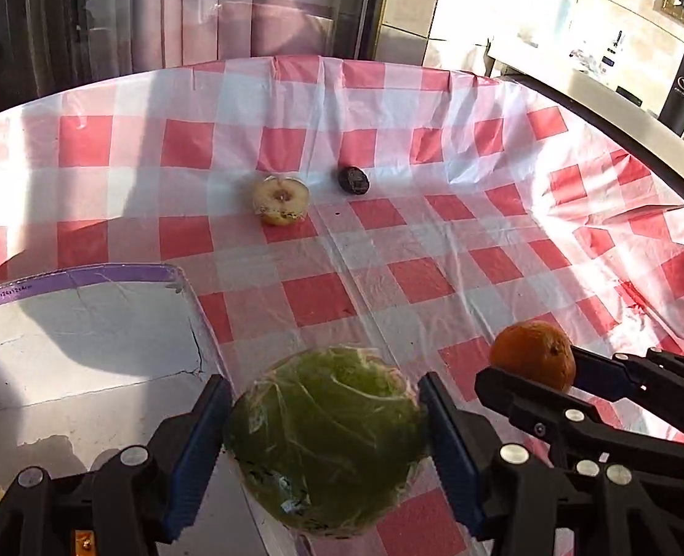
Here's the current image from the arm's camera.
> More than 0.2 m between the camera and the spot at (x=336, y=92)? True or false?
true
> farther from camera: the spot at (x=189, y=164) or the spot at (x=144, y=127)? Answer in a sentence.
For the spot at (x=189, y=164) versus the spot at (x=144, y=127), the deeper object is the spot at (x=189, y=164).
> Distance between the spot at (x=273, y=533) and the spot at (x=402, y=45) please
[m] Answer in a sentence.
The distance separating the spot at (x=273, y=533) and the spot at (x=402, y=45) is roughly 0.685 m.
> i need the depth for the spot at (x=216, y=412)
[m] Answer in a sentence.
Measured from the camera, the spot at (x=216, y=412) is 0.097 m away.
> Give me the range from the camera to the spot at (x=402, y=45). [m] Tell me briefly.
The depth of the spot at (x=402, y=45) is 0.560 m.
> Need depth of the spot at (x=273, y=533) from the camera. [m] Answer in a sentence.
The distance from the camera to the spot at (x=273, y=533) is 0.199 m.
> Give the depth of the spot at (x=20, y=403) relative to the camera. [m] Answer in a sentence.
From the lens, the spot at (x=20, y=403) is about 0.212 m away.
